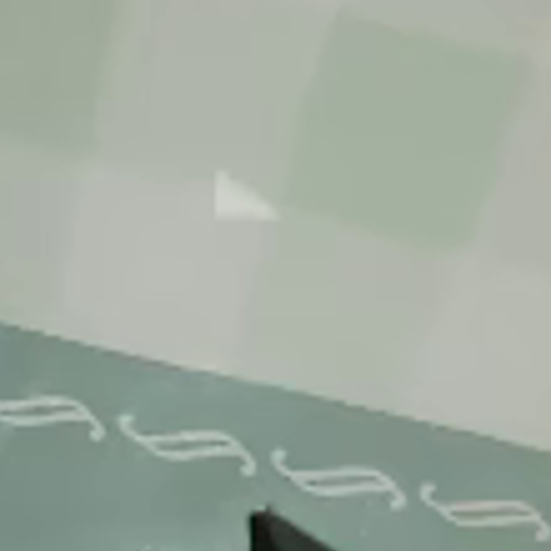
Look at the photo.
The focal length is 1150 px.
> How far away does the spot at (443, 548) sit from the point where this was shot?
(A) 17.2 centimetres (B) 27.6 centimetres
(B) 27.6 centimetres
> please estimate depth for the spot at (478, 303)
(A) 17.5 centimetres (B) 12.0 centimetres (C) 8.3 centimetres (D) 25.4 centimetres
(D) 25.4 centimetres
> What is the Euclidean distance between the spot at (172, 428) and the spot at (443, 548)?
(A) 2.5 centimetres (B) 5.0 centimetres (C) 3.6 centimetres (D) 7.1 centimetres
(D) 7.1 centimetres
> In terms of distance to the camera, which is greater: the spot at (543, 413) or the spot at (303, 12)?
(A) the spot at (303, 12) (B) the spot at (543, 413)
(B) the spot at (543, 413)
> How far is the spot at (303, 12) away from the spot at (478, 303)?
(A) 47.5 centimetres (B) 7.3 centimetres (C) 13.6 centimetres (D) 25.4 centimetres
(B) 7.3 centimetres
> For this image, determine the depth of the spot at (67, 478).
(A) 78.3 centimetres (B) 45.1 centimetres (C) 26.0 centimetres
(C) 26.0 centimetres
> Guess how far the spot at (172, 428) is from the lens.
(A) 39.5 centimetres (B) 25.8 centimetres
(B) 25.8 centimetres
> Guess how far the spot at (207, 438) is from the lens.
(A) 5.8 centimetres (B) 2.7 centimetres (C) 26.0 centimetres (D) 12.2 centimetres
(C) 26.0 centimetres
